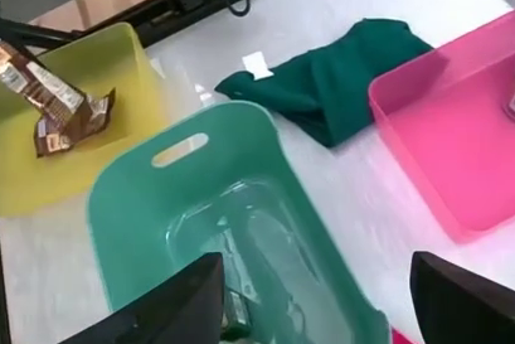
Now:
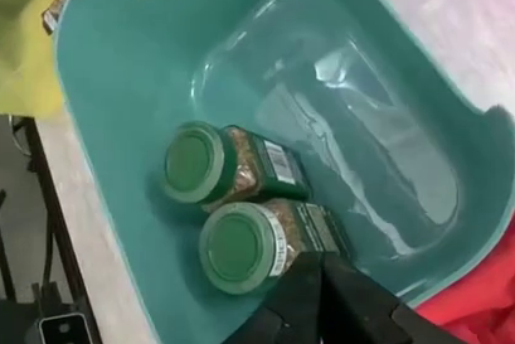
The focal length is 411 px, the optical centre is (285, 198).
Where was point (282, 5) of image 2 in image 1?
[245, 189]
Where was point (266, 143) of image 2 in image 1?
[232, 293]
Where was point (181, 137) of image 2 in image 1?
hidden
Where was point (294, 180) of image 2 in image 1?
[245, 321]
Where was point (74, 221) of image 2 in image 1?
[21, 319]
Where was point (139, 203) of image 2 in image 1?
hidden
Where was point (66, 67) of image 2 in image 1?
[94, 213]
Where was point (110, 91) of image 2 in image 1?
[117, 231]
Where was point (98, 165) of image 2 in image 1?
[111, 294]
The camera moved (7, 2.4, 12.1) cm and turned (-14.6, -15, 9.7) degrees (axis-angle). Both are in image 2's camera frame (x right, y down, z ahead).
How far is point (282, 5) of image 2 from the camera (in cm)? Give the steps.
Match in image 1: (245, 189)
Lens distortion: small
Without the rotation = (245, 189) rotated by (14.6, 15, -9.7) degrees = (344, 79)
Shift in y = 79 − 5 = 74 px
Pixels from centre = 79 − 198 = -119 px
Depth = (focal length × move down − pixels from centre × move ahead) ÷ shift = (411 × 2.4 − (-119) × 12.1) ÷ 74 = (986.4 − (-1439.9)) ÷ 74 = 2426.3 ÷ 74 = 32.8 cm
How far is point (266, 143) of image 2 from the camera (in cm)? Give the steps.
Match in image 1: (232, 293)
Lens distortion: small
Without the rotation = (232, 293) rotated by (14.6, 15, -9.7) degrees = (348, 185)
Shift in x = 348 − 266 = 82 px
Pixels from centre = 348 − 285 = 63 px
Depth = (focal length × move right − pixels from centre × move ahead) ÷ shift = (411 × 7 − 63 × 12.1) ÷ 82 = (2877 − 762.3) ÷ 82 = 2114.7 ÷ 82 = 25.8 cm
